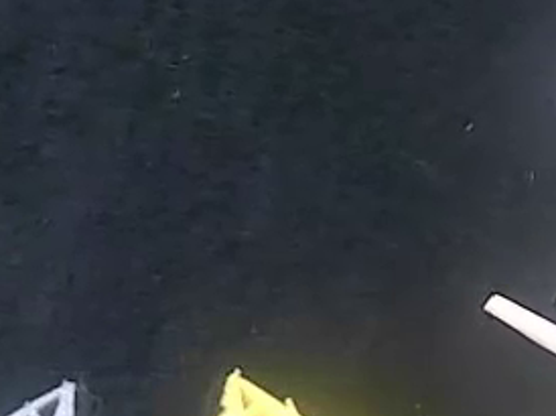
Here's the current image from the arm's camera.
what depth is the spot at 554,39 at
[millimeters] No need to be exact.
Maybe 228 millimetres.
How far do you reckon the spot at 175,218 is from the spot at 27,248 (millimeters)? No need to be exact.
Estimated: 33 millimetres.
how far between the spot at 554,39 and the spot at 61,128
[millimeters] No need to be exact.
Roughly 116 millimetres in a straight line.
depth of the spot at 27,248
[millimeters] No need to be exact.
Roughly 196 millimetres from the viewpoint.
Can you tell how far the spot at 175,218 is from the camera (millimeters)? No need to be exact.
Depth: 202 millimetres.
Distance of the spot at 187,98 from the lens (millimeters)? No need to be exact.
About 213 millimetres.
